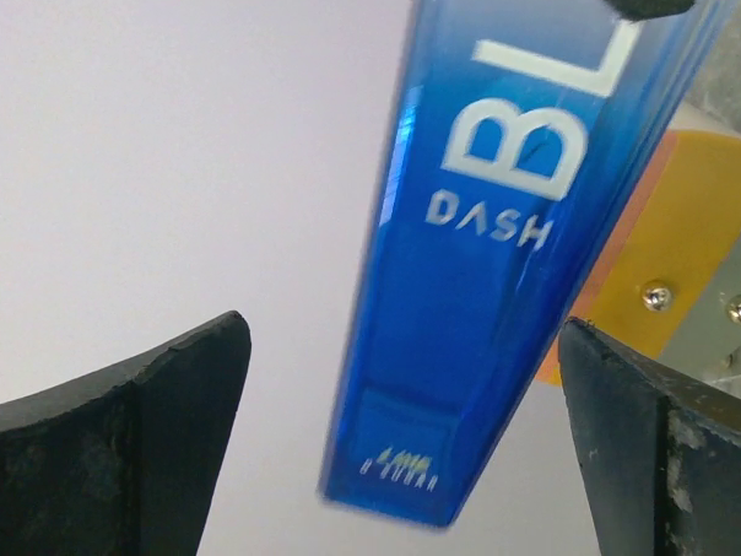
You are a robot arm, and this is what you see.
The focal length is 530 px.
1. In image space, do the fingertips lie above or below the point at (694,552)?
Above
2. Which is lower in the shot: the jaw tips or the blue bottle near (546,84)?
The jaw tips
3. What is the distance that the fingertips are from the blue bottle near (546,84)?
Approximately 7.5 cm
